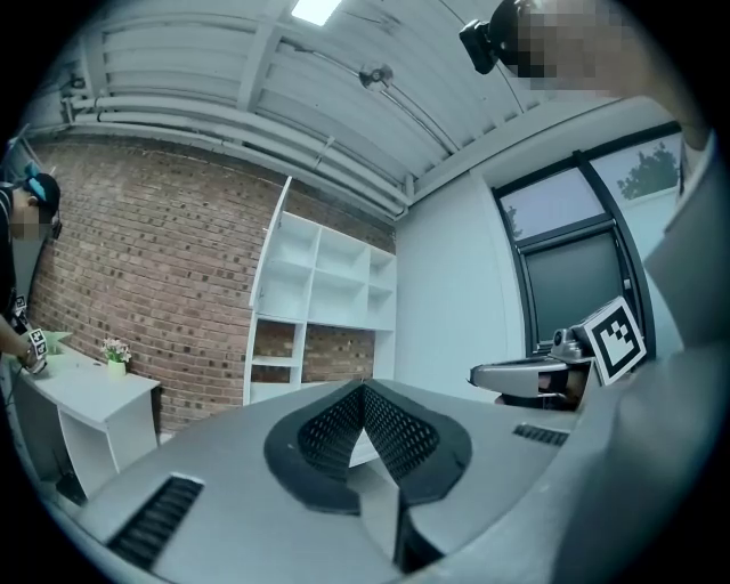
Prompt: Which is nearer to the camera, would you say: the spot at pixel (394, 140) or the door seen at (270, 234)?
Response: door seen at (270, 234)

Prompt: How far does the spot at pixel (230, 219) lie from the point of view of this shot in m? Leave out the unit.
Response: 1.028

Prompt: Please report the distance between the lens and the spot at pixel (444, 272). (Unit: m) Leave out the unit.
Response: 1.389

